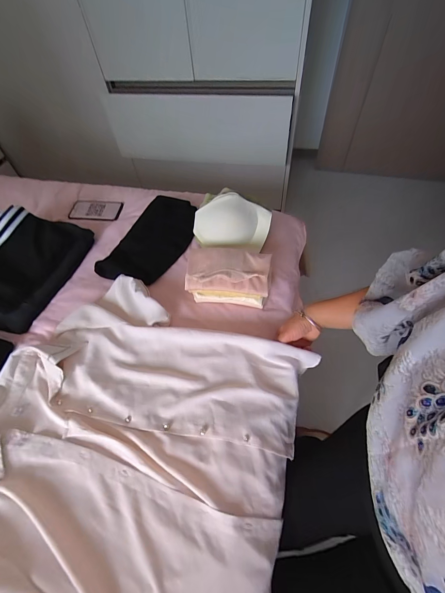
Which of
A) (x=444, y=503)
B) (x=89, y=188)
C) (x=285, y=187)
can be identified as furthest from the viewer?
(x=285, y=187)

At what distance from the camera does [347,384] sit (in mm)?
915

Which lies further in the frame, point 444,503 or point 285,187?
point 285,187

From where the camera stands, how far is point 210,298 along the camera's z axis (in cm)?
66.8

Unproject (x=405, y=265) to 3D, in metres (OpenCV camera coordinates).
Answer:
(0.286, -0.049, 0.445)

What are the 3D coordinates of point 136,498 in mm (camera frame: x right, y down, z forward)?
(-138, 326, 459)

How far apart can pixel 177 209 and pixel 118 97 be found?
3.181ft

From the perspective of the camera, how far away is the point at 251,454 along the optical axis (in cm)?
49.0

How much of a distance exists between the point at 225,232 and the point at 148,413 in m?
0.440

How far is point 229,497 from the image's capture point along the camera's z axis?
45.2 cm

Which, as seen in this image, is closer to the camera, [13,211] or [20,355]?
[20,355]

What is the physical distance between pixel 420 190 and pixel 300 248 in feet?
4.576

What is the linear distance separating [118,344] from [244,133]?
1170 mm

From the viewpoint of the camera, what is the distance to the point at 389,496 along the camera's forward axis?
324 millimetres

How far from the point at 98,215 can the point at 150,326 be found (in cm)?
47.7

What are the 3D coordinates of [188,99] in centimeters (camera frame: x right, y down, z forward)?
(-14.6, -84.5, 122.0)

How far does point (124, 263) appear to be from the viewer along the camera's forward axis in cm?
71.2

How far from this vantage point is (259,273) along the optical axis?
63.8cm

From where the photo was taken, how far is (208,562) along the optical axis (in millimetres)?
404

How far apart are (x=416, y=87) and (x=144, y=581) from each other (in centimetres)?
184.7

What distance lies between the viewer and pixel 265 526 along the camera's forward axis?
0.449 metres

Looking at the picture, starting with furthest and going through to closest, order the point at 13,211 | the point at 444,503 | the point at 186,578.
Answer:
the point at 13,211 → the point at 186,578 → the point at 444,503

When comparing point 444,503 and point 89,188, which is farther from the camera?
point 89,188
